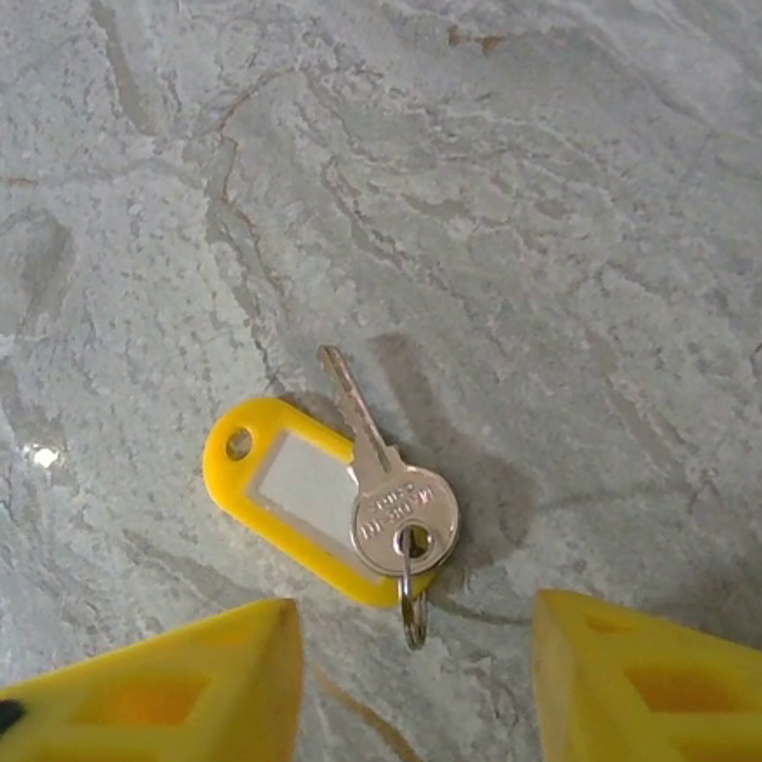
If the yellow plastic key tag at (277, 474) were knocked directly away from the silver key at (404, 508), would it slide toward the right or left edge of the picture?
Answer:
left
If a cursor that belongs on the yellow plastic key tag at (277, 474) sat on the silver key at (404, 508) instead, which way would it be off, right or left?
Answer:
right
